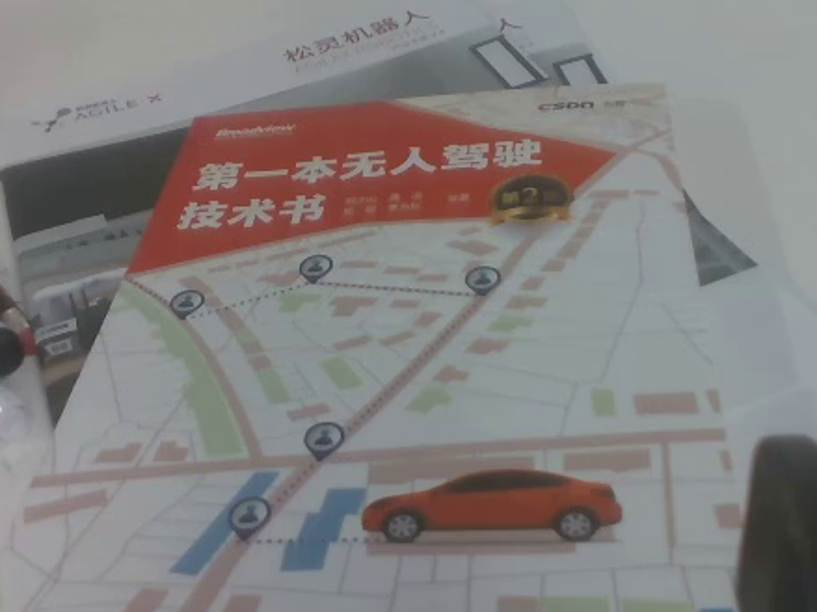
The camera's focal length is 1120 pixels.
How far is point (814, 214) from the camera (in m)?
0.370
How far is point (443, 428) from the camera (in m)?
0.298
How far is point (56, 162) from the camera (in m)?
0.469
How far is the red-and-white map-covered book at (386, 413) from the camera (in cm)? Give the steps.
True size ≈ 18.1 cm
Endpoints: (62, 421), (719, 405)
Size in the image = √((719 − 62)² + (421 − 405)²) = 657 px
Depth = focal length × true size / size in the image = 1120 × 18.1 / 657 = 30.9 cm
